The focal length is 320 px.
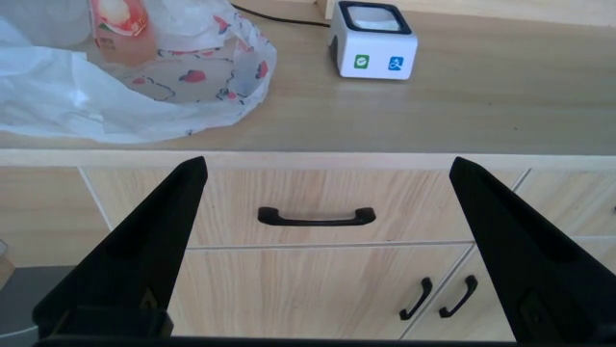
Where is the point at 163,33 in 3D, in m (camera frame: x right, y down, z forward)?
(-0.192, -0.190, 0.409)

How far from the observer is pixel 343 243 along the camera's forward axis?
0.380m

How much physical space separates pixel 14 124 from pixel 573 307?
344 millimetres

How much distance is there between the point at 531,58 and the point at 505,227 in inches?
23.00

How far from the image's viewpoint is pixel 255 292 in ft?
1.465

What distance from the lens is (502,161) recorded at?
1.011ft

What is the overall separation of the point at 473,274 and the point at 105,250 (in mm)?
505

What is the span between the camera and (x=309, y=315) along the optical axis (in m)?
0.518

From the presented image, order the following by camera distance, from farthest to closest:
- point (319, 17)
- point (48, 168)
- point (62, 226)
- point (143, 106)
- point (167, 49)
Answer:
point (319, 17) → point (167, 49) → point (62, 226) → point (48, 168) → point (143, 106)

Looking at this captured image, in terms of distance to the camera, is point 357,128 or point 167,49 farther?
point 167,49

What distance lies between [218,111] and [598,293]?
25.9 centimetres

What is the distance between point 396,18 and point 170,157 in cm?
33.4

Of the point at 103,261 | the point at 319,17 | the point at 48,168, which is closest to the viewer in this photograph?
the point at 103,261

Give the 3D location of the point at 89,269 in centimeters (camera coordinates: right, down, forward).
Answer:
(-5.1, 2.1, 7.3)

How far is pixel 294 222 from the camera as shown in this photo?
32.6 centimetres

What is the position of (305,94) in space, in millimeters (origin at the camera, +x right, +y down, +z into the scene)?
(-4, -94, 357)

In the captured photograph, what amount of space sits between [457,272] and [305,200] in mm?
285

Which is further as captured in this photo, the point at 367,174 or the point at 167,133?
the point at 367,174

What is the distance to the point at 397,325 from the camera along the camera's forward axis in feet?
1.905

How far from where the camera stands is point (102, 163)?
10.48 inches

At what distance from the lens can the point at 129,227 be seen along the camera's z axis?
0.085 m

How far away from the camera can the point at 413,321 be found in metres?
0.572

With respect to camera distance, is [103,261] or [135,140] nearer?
[103,261]
